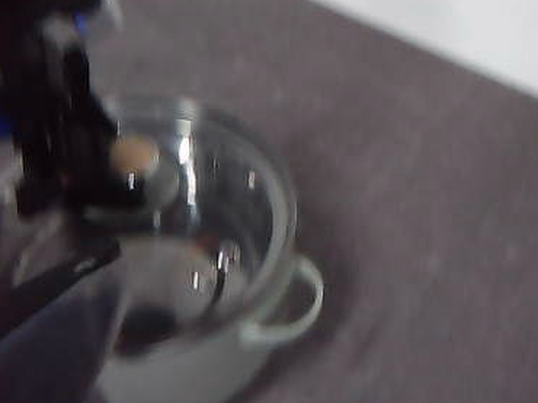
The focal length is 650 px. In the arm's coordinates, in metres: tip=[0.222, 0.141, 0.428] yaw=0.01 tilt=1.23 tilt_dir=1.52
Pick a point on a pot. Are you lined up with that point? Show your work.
Pot: pixel (213, 365)
Spot straight below the gripper: below the picture
Gap right in the picture ≈ -0.030 m
Gap up in the picture ≈ 0.144 m
Picture right, in the arm's axes = (cos(yaw), sin(yaw)) = (cos(0.01), sin(0.01)) = (1.000, 0.010)
Picture up, in the arm's axes = (-sin(yaw), cos(yaw)) = (-0.010, 1.000)
Move = gap right × picture right + gap up × picture up = -0.030 × (1.000, 0.010) + 0.144 × (-0.010, 1.000) = (-0.031, 0.144) m
Target = tip + move = (0.222, 0.141) + (-0.031, 0.144) = (0.191, 0.285) m
Length of the move = √((-0.031)² + 0.144²) = 0.147 m
Lined up (within 0.02 m)? 0.147 ≥ 0.02, so no
